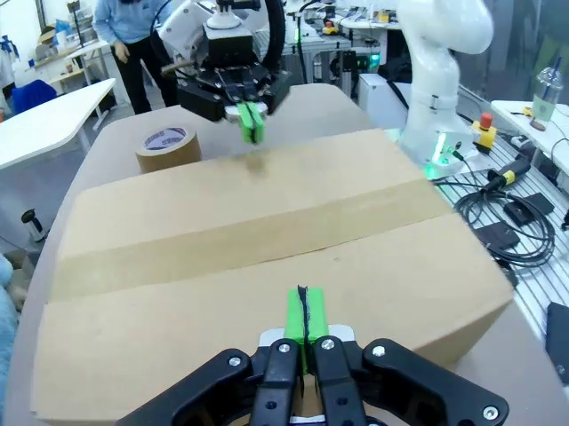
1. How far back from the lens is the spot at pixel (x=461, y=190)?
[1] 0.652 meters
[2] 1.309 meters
[1] 0.652 meters
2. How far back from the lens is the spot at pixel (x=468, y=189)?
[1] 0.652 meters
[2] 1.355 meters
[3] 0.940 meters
[1] 0.652 meters
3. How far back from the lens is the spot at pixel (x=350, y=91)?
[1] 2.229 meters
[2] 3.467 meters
[1] 2.229 meters
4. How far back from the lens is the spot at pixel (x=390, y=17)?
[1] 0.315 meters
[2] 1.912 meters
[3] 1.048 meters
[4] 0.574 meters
[2] 1.912 meters
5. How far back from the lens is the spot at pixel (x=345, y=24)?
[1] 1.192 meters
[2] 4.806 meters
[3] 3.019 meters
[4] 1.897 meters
[4] 1.897 meters
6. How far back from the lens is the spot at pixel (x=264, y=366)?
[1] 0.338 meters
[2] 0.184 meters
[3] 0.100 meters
[3] 0.100 meters
